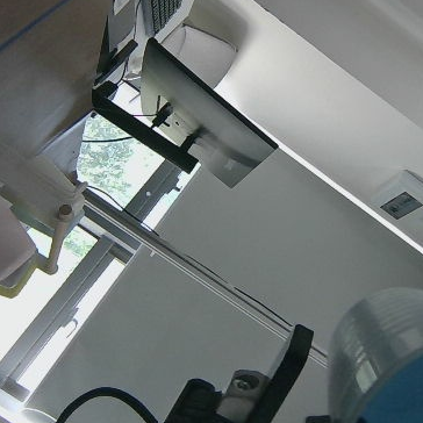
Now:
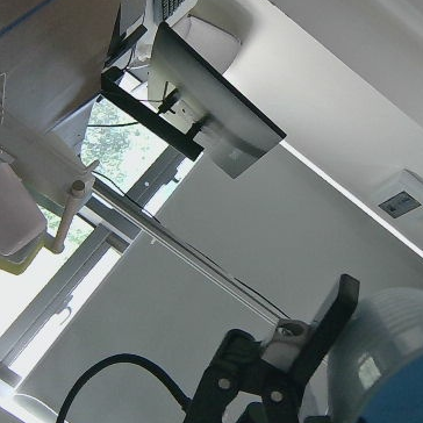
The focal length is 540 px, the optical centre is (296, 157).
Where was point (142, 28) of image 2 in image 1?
[133, 43]
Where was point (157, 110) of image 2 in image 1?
[151, 124]
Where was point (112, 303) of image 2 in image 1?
[117, 315]
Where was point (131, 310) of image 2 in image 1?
[137, 321]
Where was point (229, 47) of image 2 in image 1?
[225, 54]
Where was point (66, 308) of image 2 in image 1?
[72, 320]
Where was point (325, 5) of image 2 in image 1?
[320, 9]
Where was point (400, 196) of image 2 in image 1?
[401, 197]
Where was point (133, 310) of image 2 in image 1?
[138, 321]
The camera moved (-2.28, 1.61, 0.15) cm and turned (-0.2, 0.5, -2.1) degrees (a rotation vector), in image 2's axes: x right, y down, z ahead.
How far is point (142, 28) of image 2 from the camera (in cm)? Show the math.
Match in image 1: (133, 43)
Lens distortion: small
Corrected for the turn = (133, 43) rotated by (0.2, -0.5, 2.1) degrees = (132, 35)
Disparity in x = 132 - 142 = -10 px
Pixels from centre = 132 - 296 = -164 px
Depth = (focal length × move right - pixels from centre × move ahead) / disparity = (540 × (-2.28) - (-164) × 0.15) / (-10) = (-1231.2 - (-24.6)) / (-10) = -1206.6 / (-10) = 120.7 cm
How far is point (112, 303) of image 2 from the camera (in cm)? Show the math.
Match in image 1: (117, 315)
Lens distortion: small
Corrected for the turn = (117, 315) rotated by (0.2, -0.5, 2.1) degrees = (106, 307)
Disparity in x = 106 - 112 = -6 px, too small to triangulate
Depth ≈ 238.9 cm
